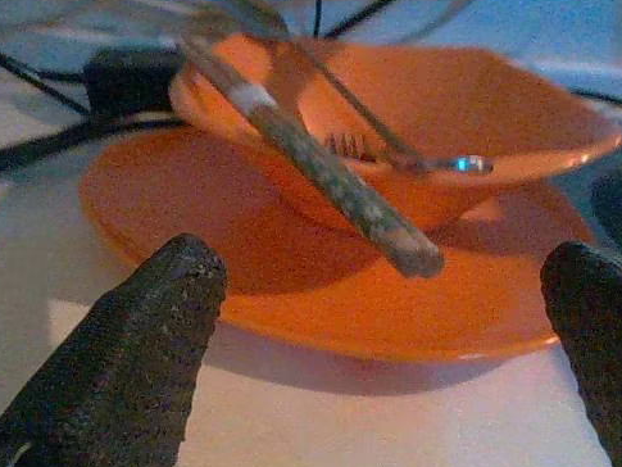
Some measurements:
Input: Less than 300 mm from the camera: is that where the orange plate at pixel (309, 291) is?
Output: Yes.
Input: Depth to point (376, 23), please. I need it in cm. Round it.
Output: ~37 cm.
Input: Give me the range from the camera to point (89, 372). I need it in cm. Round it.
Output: ~6 cm.
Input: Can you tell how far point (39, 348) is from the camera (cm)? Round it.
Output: ~17 cm.
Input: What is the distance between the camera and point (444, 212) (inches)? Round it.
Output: ~8 in.
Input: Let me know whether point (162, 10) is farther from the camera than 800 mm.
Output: No.
